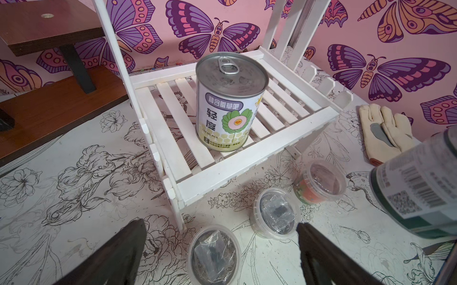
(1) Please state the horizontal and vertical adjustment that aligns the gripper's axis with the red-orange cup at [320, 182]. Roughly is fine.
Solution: 0.17 metres right, 0.10 metres down
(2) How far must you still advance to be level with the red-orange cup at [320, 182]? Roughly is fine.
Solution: Approx. 0.15 metres
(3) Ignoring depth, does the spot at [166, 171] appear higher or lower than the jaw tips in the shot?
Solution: Higher
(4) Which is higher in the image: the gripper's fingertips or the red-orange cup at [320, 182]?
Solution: The red-orange cup at [320, 182]
